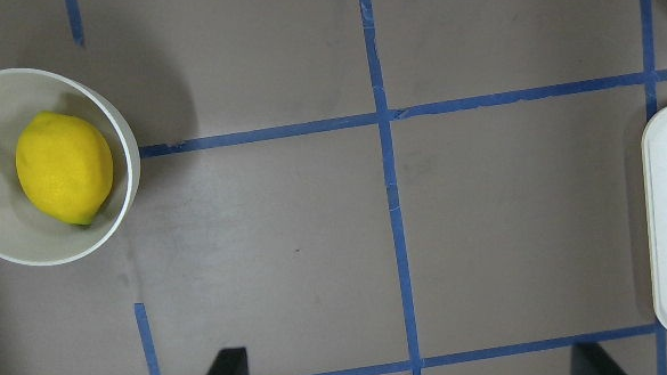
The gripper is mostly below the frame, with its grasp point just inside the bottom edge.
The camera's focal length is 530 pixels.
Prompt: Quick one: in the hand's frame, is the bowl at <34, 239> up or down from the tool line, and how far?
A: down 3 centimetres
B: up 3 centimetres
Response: A

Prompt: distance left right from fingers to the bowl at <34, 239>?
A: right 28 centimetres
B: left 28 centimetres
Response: B

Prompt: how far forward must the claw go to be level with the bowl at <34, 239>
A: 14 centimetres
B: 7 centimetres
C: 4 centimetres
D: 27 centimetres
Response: D

